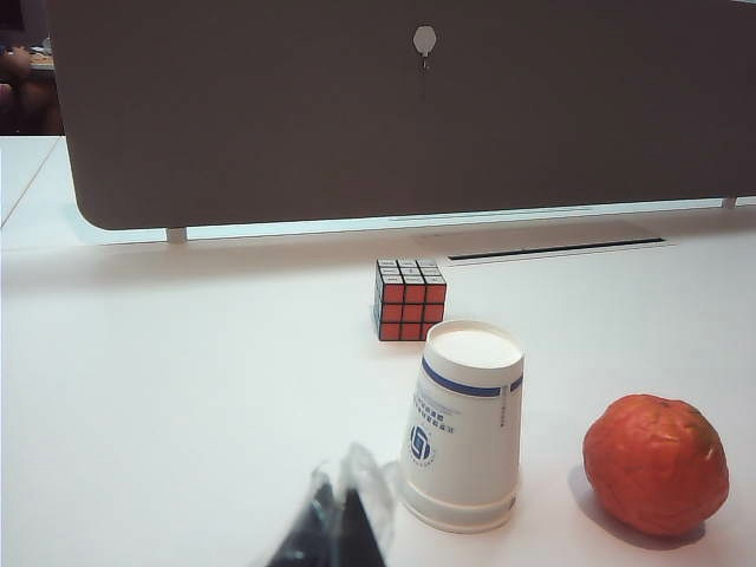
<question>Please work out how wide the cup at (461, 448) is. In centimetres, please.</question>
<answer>I'd put it at 6.2 cm.</answer>
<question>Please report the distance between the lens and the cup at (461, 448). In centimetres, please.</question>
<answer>I'd estimate 28.3 cm.</answer>
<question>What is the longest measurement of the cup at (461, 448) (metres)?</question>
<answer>My estimate is 0.116 m.</answer>
